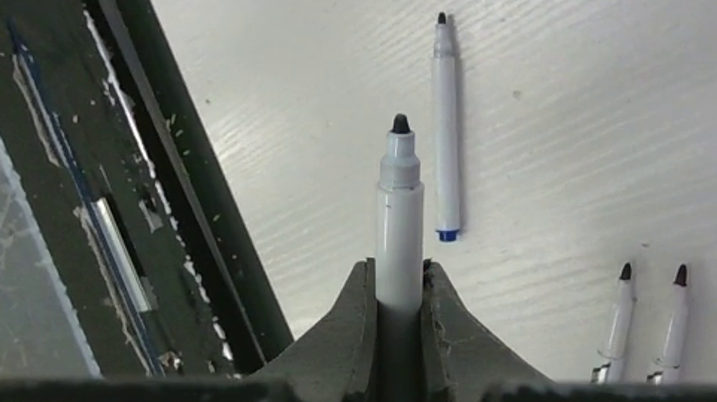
Operator: whats the distance to the pen at 398,270 from the gripper fingers
Robot: 1.7 inches
